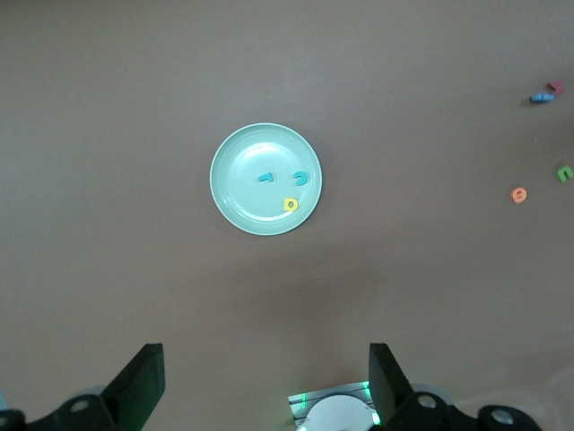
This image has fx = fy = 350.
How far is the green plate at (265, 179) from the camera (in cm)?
62.1
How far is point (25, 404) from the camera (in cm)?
72.6
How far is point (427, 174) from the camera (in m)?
0.632
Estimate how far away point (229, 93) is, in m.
0.612
